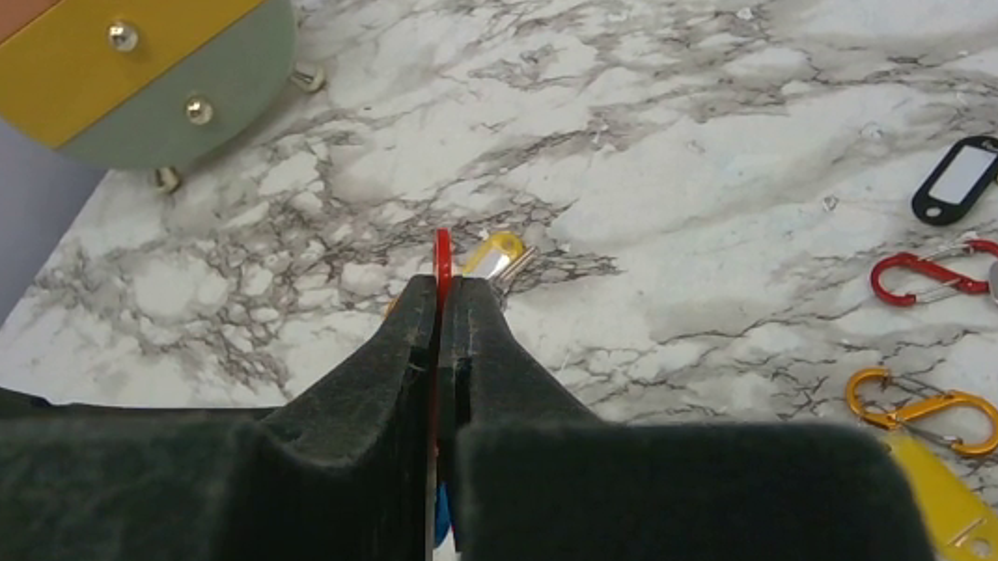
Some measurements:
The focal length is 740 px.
What's the biggest dimension of the black tag at [969, 168]? Answer: Roughly 4.9 cm at its longest.
Determine the distance from the orange carabiner at [935, 401] to the red carabiner at [901, 261]. Answer: roughly 5.9 cm
Checking: how far is the yellow tag at [969, 533] from the black tag at [969, 168]? Answer: Somewhere around 15.2 cm.
Tell me if the black tag at [969, 168] is wider than 3 cm. Answer: No.
